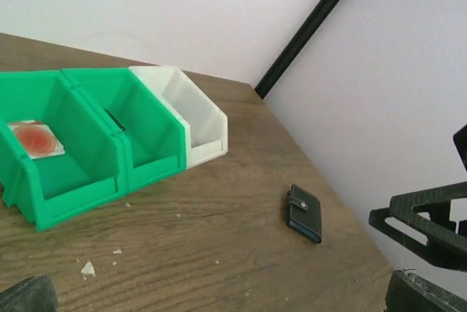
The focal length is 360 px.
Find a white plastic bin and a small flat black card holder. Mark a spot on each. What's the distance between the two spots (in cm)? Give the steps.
White plastic bin: pixel (206, 126), depth ~ 64.2 cm
Small flat black card holder: pixel (305, 213), depth ~ 66.7 cm
Offset across the image ~ 24.2 cm
Depth offset = 66.7 - 64.2 = 2.5 cm
Distance = sqrt(offset across the image**2 + depth offset**2) = sqrt(24.2**2 + 2.5**2) = 24.3 cm
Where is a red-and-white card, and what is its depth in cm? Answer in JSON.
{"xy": [37, 138], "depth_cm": 46.1}
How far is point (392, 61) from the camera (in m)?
0.795
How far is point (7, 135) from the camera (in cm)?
34.8
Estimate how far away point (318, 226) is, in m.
0.661
